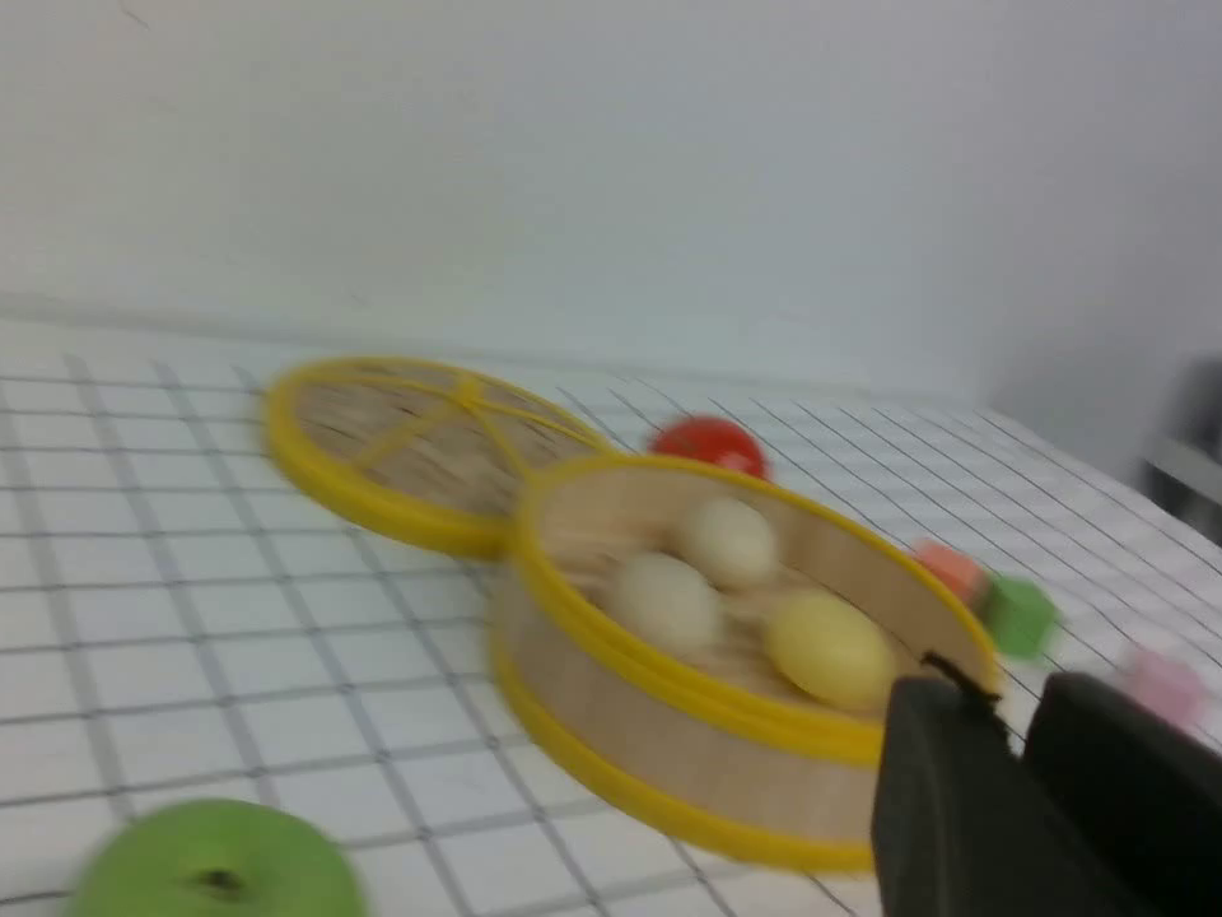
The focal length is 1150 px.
farther from viewpoint the green block at (1022, 613) vs the yellow bun at (830, 653):
The green block
the orange block at (971, 575) camera range:
0.670 meters
the green block at (1022, 613) est. width:
0.038 meters
